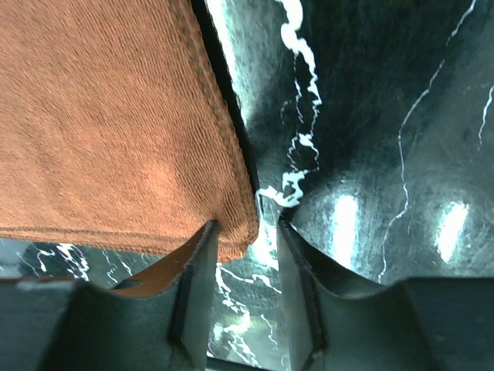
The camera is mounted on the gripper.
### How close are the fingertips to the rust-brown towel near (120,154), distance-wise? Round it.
7 cm

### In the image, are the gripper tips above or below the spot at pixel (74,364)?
above

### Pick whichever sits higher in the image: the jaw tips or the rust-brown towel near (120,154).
the rust-brown towel near (120,154)

